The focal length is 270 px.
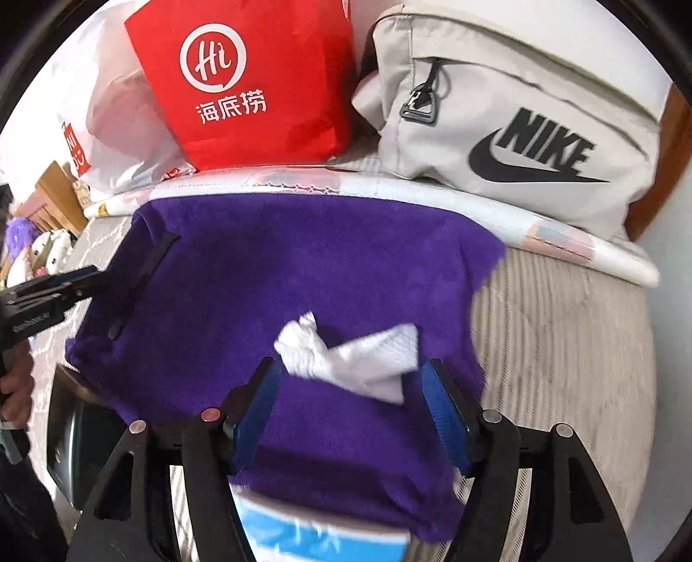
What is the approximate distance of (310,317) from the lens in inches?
7.35

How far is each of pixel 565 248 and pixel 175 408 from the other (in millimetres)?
359

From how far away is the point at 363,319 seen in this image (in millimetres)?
183

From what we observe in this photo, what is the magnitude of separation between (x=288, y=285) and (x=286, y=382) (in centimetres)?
7.6

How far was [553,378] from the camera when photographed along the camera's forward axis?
160 mm

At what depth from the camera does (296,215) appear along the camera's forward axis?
0.692 feet

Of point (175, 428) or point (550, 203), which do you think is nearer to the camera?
point (175, 428)

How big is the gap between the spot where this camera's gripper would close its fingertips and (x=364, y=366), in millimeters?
29

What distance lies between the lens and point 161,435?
0.063 metres

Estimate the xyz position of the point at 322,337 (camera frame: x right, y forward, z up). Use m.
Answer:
(-0.020, 0.182, -0.030)

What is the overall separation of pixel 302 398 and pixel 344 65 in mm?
301

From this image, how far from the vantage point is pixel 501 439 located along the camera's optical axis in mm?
61

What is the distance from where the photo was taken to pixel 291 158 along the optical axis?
0.270 metres

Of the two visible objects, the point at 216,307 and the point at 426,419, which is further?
the point at 216,307

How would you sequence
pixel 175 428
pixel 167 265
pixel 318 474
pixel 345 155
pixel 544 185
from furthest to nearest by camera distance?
pixel 345 155
pixel 167 265
pixel 544 185
pixel 318 474
pixel 175 428

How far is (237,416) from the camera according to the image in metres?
0.075

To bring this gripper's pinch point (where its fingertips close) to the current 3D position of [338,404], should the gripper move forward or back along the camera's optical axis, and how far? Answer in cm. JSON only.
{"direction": "forward", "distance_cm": 3.1}

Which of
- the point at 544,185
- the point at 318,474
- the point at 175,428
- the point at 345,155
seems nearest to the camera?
the point at 175,428

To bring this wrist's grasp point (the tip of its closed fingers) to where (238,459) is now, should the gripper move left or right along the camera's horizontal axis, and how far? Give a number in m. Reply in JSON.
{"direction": "left", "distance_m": 0.035}

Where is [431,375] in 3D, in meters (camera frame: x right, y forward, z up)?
(0.033, 0.103, -0.034)

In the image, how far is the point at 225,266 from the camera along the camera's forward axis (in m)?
0.221

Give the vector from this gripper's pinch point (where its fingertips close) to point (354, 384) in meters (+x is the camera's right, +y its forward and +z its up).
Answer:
(0.000, 0.026, -0.018)

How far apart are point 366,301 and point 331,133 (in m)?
0.185

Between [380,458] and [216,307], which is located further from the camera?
[216,307]

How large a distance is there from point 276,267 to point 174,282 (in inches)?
4.40

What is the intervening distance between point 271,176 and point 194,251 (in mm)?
108

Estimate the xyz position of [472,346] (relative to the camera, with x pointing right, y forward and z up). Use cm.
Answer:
(7.3, 14.9, -3.2)
